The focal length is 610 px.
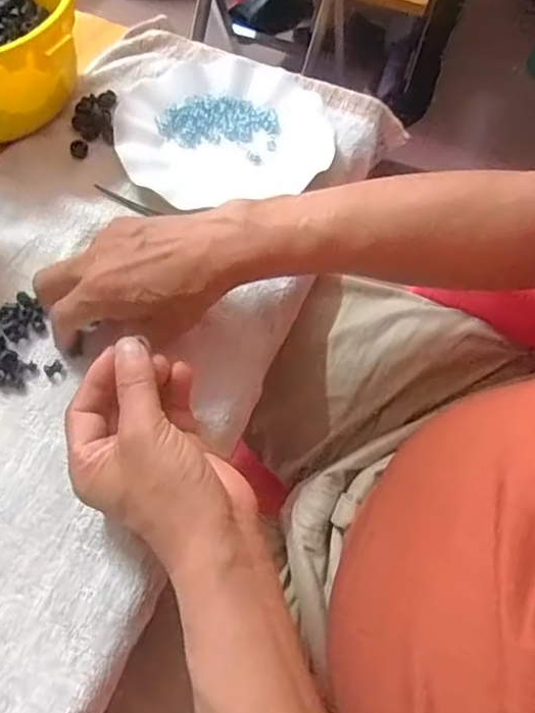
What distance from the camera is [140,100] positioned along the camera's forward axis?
0.525m

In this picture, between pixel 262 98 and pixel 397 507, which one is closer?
pixel 397 507

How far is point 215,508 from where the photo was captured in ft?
1.021

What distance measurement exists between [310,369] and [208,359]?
4.85 inches

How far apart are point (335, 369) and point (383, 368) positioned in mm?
38

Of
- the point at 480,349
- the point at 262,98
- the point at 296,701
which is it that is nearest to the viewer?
the point at 296,701

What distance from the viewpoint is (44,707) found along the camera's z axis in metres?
0.330

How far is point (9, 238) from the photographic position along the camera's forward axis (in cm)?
46.1

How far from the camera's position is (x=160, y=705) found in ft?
1.251

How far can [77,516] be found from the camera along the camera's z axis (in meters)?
0.373

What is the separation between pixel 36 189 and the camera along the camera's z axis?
0.486 m

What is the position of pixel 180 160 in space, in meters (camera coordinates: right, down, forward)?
(-0.079, -0.175, 0.514)

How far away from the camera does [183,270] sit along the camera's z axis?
374 mm

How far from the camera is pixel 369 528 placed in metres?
0.368

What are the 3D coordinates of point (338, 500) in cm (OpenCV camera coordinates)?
(4.7, 9.7, 44.6)

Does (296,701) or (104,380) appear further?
(104,380)

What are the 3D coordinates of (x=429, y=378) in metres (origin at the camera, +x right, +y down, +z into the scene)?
(0.121, 0.013, 0.485)

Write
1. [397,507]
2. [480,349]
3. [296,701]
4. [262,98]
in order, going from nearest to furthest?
[296,701]
[397,507]
[480,349]
[262,98]

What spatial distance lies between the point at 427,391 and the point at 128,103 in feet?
1.168

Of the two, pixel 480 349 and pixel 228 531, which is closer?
pixel 228 531

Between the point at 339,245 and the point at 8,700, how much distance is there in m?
0.316

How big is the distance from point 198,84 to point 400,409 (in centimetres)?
34.3

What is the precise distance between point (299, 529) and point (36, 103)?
39.4 centimetres
